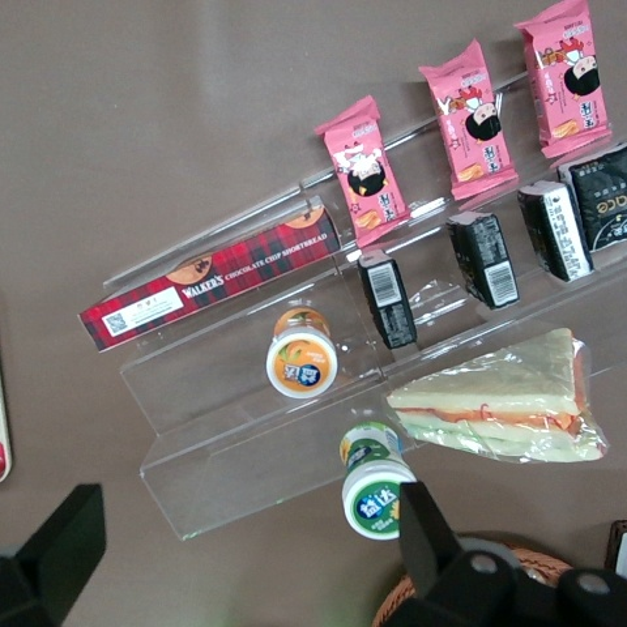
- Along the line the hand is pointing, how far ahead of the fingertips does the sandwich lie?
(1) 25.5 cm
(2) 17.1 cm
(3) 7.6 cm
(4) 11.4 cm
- (2) 17.1 cm
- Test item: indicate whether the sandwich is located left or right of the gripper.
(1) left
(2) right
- (2) right
